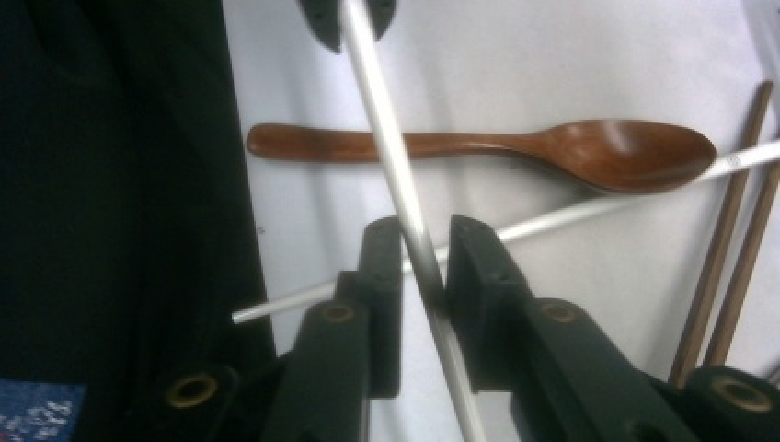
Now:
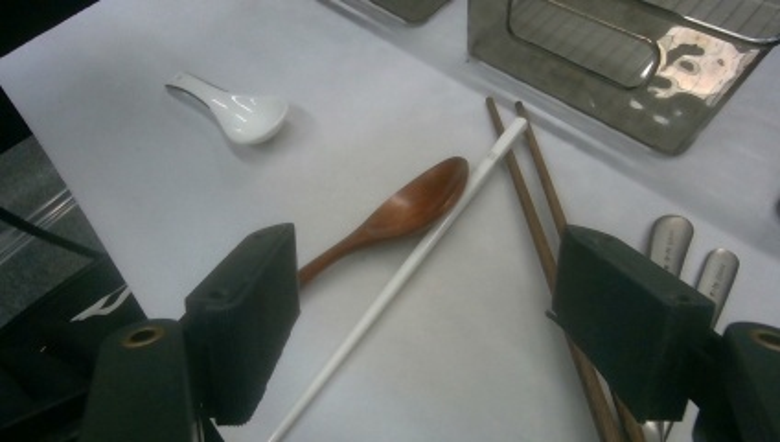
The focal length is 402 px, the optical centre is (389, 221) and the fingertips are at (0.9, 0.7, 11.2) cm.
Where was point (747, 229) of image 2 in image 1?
out of view
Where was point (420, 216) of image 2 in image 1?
[615, 172]
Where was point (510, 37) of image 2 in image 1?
out of view
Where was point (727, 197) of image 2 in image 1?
out of view
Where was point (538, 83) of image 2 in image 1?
out of view
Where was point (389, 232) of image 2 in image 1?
[565, 162]
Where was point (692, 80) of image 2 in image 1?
out of view
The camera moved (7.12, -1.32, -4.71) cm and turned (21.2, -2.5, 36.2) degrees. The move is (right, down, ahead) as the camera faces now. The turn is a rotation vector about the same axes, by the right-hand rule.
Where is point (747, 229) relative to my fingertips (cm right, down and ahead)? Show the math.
Same point in image 1: out of view, so can't triangulate
Estimated depth ~ 19.8 cm
Right of the camera ~ 17.9 cm
Down from the camera ~ 0.4 cm
From the fingertips = (right, down, depth) - fingertips = (17.9, 0.4, 19.8) - (0.9, 0.7, 11.2) = (17.0, -0.3, 8.6) cm
Is that point where the fingertips would close? no
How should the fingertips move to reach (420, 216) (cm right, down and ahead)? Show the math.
Same point in image 1: (615, 172)
Lens distortion: small
Corrected for the turn = (615, 172) rotated by (-21.2, 2.5, -36.2) degrees = (601, 184)
Disparity in x = 601 - 420 = 181 px
Pixels from centre = 601 - 389 = 212 px
Depth = (focal length * move right - pixels from centre * move ahead) / disparity = (402 * 7.12 - 212 * (-4.71)) / 181 = (2862.24 - (-998.52)) / 181 = 3860.76 / 181 = 21.3 cm
Right of the camera = (x - centre x) * depth / focal length = (420 - 389) * 21.3 / 402 = 1.6 cm
Down from the camera = (y - centre y) * depth / focal length = (216 - 221) * 21.3 / 402 = -0.3 cm
From the fingertips = (right, down, depth) - fingertips = (1.6, -0.3, 21.3) - (0.9, 0.7, 11.2) = (0.7, -1.0, 10.1) cm
Is that point where the fingertips would close? no
